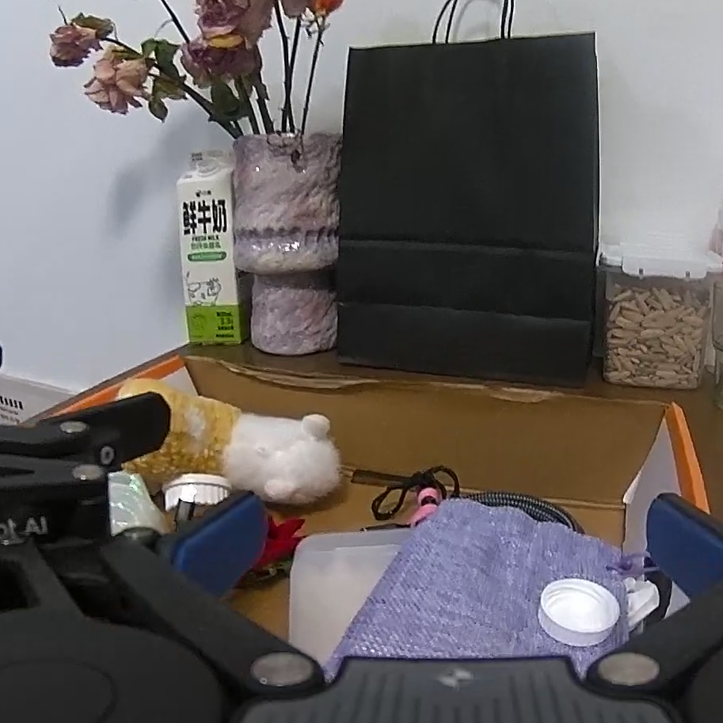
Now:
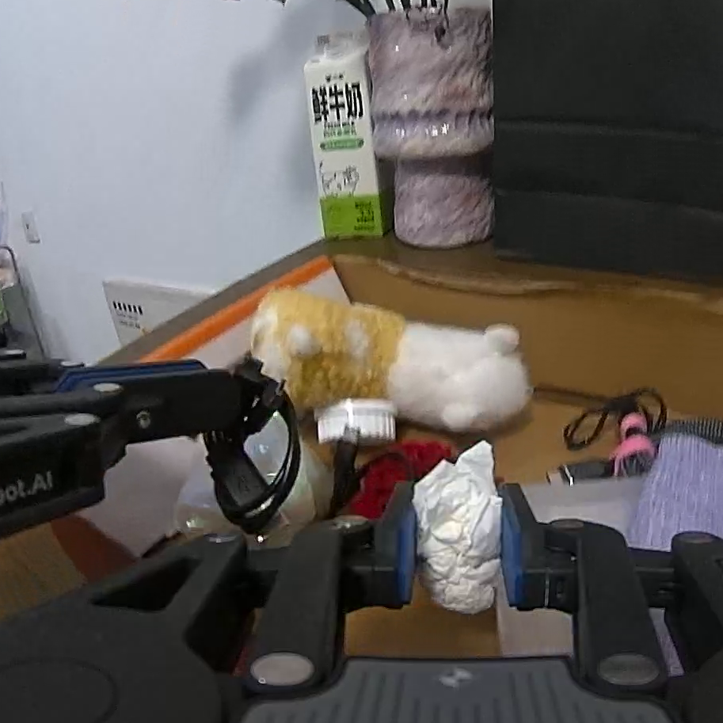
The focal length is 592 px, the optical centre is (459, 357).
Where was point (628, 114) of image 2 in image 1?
[456, 231]
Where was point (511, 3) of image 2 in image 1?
[359, 129]
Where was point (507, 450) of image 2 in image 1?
[323, 520]
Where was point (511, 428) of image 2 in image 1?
[327, 502]
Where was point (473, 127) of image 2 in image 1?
[321, 244]
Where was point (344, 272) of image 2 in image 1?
[193, 369]
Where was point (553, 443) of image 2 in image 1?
[363, 514]
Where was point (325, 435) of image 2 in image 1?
[170, 502]
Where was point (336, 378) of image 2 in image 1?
[178, 454]
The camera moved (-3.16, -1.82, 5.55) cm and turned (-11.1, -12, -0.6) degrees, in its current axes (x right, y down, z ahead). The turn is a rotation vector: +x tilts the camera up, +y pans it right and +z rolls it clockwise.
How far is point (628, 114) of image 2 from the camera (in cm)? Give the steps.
In image 1: (456, 231)
Lens distortion: too large to triangulate
Estimated depth ~ 45.1 cm
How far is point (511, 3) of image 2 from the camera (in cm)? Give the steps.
In image 1: (359, 129)
Lens distortion: too large to triangulate
Estimated depth ~ 45.1 cm
